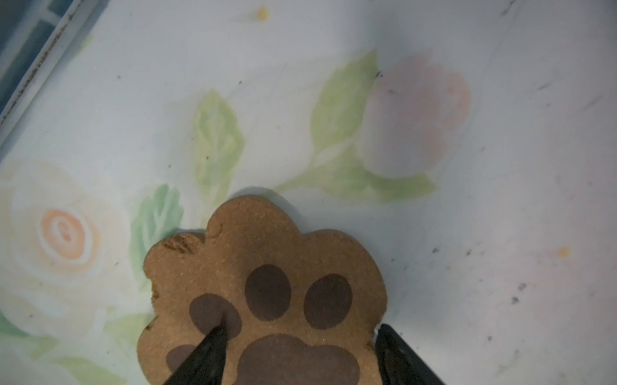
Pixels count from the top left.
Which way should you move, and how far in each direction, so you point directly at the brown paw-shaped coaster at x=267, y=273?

left: 1.4 cm, then up: 2.1 cm

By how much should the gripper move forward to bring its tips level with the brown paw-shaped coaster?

1.2 cm

